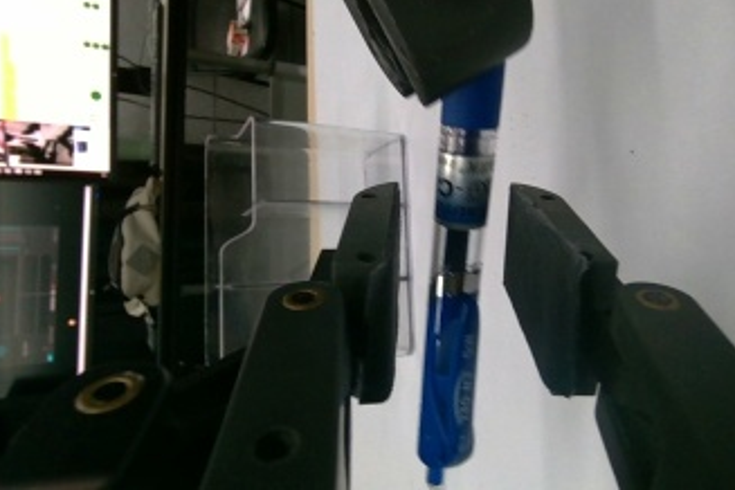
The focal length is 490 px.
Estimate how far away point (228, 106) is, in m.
1.844
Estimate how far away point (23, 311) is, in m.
1.213
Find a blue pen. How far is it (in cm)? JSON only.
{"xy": [473, 102], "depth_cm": 9.2}
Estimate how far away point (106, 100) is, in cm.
140.5
